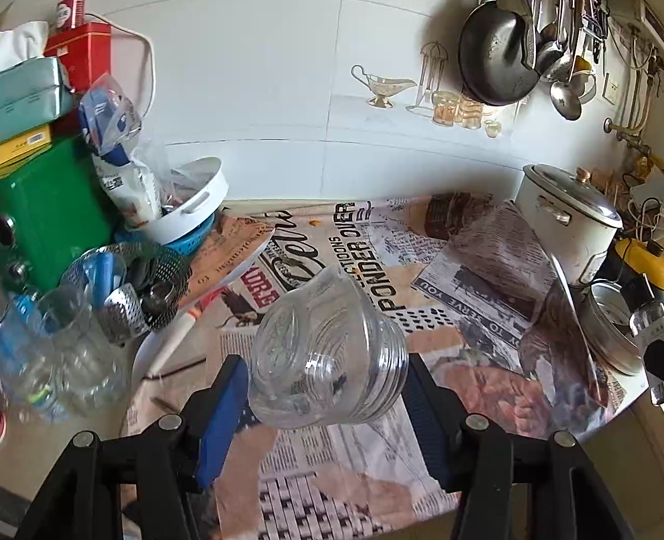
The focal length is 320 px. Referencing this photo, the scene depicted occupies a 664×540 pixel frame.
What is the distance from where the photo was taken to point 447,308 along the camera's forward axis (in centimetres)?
46.7

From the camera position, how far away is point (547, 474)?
0.168ft

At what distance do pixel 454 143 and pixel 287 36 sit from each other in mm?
398

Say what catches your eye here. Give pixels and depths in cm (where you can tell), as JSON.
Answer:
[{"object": "newspaper-covered worktop", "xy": [452, 279], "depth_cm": 52.9}, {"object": "clear empty plastic jar", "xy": [329, 351]}, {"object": "hanging black round wok", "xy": [495, 61], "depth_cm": 42.8}]

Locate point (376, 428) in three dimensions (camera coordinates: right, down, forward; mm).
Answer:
(48, 167, 300)

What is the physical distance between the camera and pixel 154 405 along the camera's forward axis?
27.9 cm

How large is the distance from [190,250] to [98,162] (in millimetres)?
209

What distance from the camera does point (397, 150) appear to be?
0.591 m

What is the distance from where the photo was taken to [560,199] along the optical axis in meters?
0.439

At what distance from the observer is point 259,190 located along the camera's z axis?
585 mm

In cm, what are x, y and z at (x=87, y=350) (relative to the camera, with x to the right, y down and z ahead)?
(-25.7, 8.2, 25.0)

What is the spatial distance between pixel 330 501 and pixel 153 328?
0.275 m

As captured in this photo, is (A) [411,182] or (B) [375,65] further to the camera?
(A) [411,182]

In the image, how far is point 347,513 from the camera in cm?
22.4

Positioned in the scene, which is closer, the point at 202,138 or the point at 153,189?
the point at 153,189

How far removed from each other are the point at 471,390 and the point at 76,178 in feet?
1.962

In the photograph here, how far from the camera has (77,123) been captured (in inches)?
11.47
